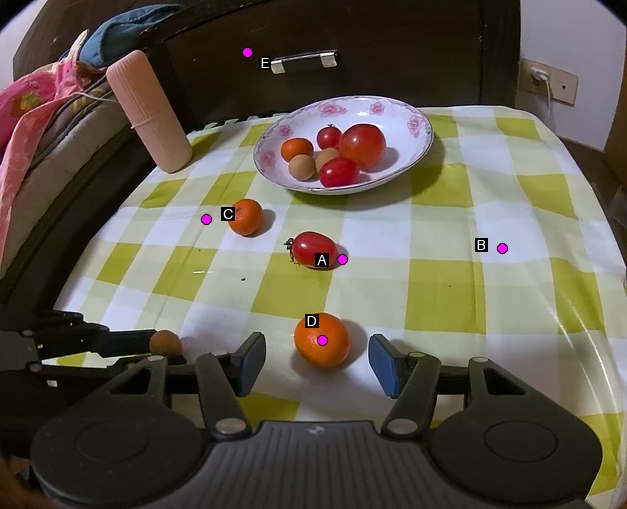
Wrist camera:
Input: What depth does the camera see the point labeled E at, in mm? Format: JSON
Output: {"answer_mm": 320}
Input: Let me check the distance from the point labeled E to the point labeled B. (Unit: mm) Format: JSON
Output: {"answer_mm": 402}
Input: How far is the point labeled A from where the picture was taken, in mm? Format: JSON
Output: {"answer_mm": 228}
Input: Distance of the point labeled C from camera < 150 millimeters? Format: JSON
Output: {"answer": false}
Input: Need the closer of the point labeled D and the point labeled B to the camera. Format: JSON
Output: {"answer": "point labeled D"}
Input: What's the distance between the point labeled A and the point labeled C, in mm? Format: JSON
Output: {"answer_mm": 159}
